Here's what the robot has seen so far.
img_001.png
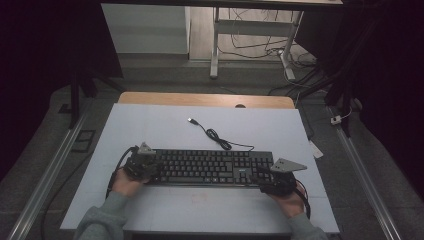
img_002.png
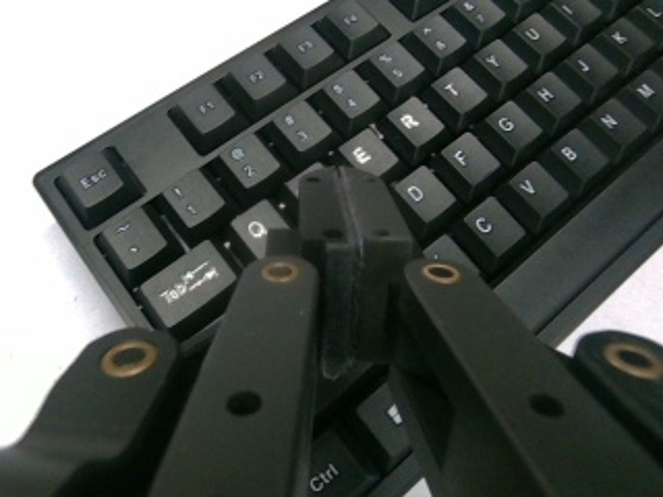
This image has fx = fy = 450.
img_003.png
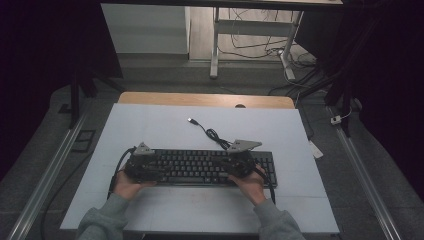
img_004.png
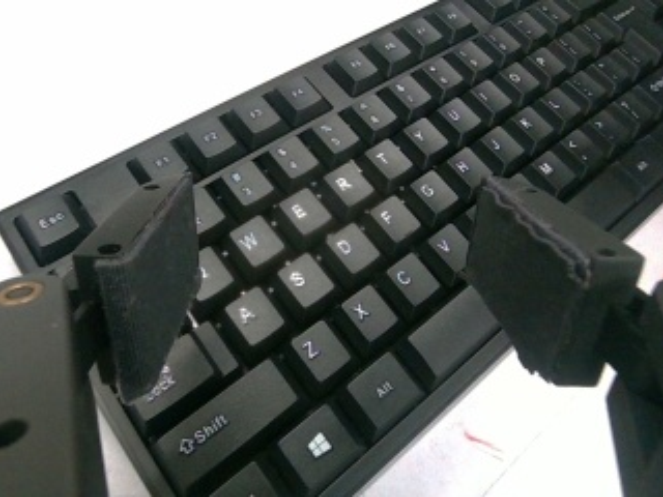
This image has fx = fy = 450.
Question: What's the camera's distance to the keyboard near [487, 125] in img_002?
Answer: 13.9 centimetres.

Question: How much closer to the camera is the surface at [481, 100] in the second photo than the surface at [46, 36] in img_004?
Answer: 4.2 centimetres.

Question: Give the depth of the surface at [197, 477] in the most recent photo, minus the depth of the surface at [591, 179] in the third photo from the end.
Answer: -2.7 centimetres.

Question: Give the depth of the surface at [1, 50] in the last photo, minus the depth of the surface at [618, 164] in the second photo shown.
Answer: 3.3 centimetres.

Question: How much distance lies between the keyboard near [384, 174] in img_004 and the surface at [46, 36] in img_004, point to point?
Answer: 15.7 centimetres.

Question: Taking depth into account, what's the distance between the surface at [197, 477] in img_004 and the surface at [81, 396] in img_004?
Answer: 6.7 centimetres.

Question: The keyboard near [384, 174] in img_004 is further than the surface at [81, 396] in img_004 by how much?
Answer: 10.4 centimetres.

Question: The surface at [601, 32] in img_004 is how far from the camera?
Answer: 21.2 centimetres.

